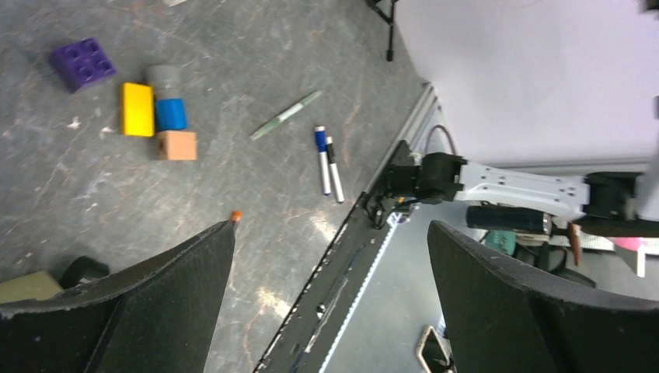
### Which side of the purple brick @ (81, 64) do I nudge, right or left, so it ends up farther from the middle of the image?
right

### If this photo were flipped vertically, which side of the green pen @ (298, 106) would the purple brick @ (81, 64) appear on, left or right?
left

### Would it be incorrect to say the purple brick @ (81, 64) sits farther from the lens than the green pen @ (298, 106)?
yes

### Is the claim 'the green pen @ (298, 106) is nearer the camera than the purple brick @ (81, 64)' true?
no

